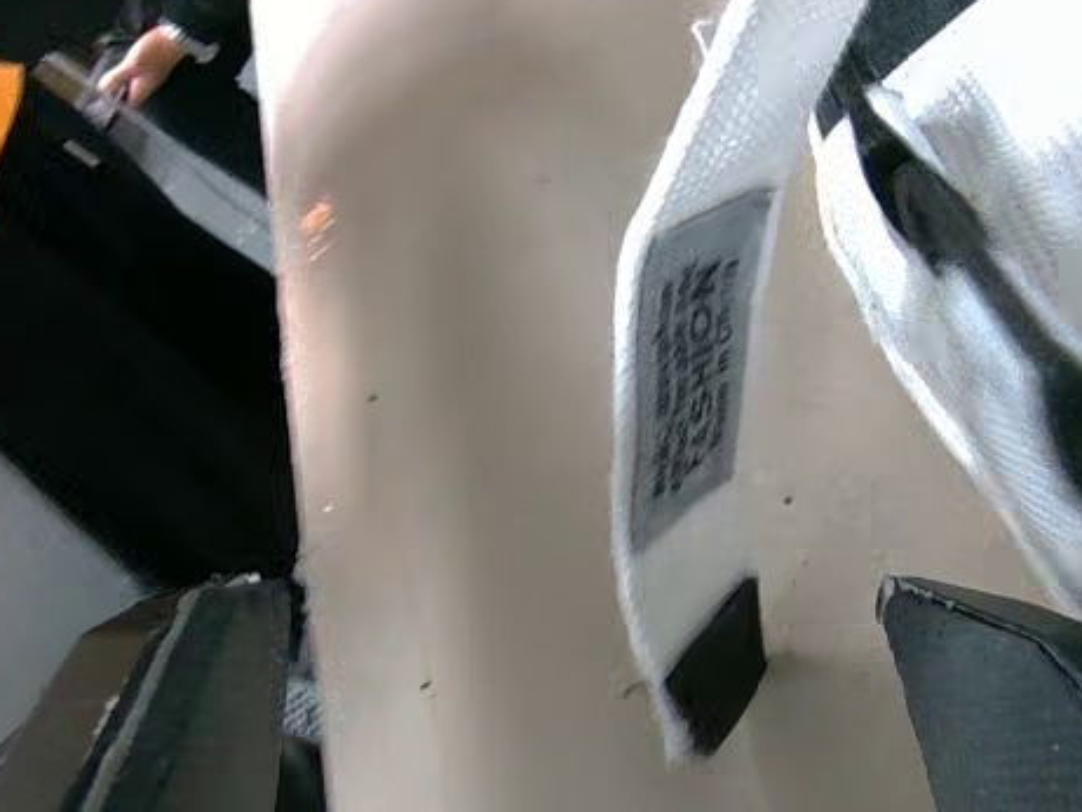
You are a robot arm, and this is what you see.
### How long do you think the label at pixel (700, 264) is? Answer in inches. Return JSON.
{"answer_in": 1.3}

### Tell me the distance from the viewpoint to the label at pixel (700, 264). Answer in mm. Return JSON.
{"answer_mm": 87}

